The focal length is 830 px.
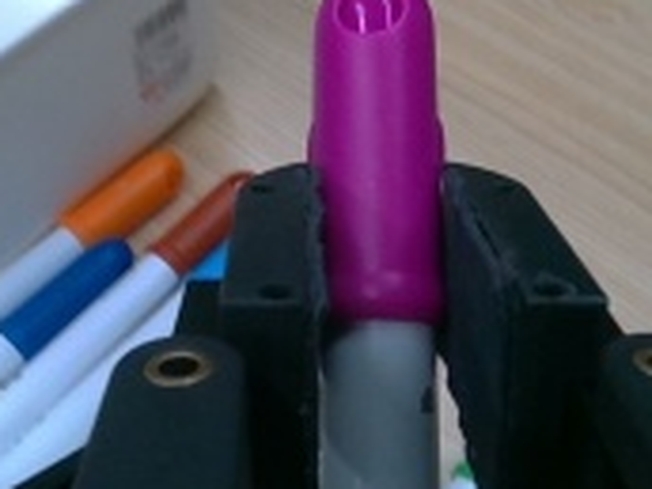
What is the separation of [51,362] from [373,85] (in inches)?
6.74

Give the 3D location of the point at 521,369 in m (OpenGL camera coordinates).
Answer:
(0.016, -0.010, -0.071)

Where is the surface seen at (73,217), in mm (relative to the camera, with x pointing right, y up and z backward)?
(-81, 9, -264)

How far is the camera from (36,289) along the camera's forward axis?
0.828ft

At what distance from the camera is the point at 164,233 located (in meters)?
0.265

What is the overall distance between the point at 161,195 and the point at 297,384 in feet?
0.709

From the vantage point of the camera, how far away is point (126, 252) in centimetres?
26.0

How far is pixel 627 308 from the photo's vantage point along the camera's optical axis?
0.268 meters

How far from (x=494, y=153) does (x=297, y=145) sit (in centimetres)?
7.3

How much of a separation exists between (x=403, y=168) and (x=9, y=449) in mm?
171

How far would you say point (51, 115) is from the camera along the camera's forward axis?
233 millimetres

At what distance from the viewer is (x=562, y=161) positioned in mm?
304

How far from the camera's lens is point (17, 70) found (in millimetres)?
212

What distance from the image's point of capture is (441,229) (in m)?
0.093

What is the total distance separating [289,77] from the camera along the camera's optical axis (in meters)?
0.328

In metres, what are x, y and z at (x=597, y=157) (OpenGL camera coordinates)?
(0.100, 0.033, -0.305)

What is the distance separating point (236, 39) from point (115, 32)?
4.36 inches

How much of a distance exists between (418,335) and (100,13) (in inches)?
6.82
